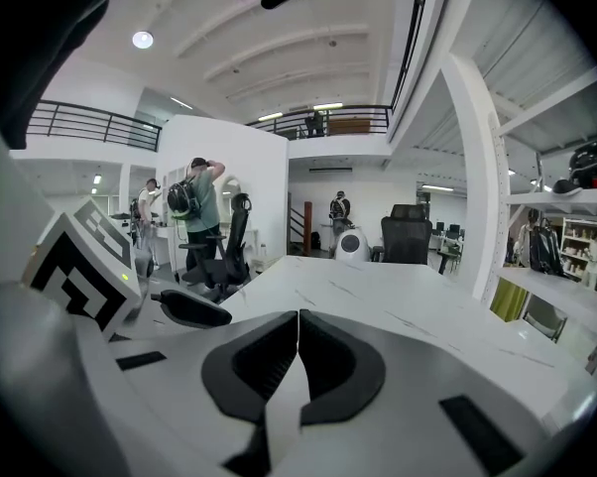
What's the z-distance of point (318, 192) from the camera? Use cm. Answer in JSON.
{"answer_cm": 430.7}
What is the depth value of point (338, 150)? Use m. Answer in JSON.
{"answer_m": 2.902}
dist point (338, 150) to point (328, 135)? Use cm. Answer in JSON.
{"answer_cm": 60.4}
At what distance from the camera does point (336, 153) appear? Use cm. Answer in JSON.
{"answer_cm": 292.8}
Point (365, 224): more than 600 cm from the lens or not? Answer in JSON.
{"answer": false}
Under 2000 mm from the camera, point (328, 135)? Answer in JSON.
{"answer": false}
